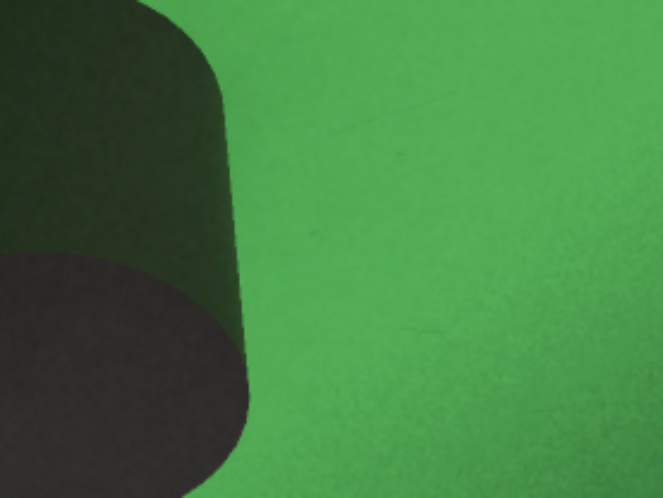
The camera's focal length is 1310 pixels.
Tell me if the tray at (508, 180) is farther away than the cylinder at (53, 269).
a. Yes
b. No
a
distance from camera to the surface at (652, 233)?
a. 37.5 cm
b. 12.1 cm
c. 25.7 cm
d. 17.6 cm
d
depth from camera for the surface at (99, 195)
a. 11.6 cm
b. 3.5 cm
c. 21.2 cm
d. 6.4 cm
a
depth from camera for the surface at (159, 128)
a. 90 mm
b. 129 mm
b
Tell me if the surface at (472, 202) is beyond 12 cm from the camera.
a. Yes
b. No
a
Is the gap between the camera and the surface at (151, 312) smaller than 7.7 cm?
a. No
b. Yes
a
